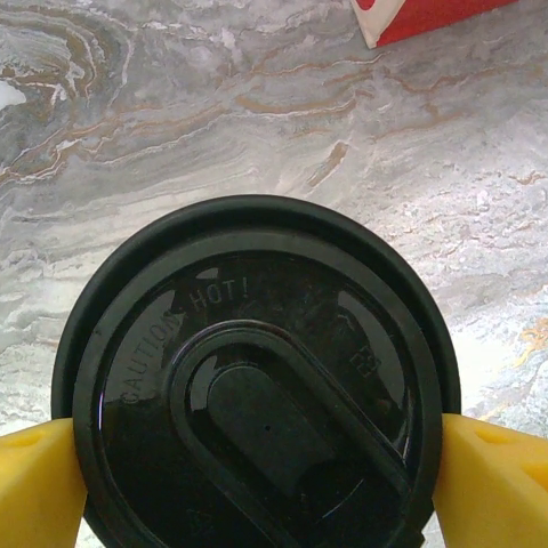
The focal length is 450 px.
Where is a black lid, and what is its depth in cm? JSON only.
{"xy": [257, 376], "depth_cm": 8.3}
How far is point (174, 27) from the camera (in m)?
0.197
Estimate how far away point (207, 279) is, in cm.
8.6
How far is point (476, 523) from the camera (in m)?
0.073
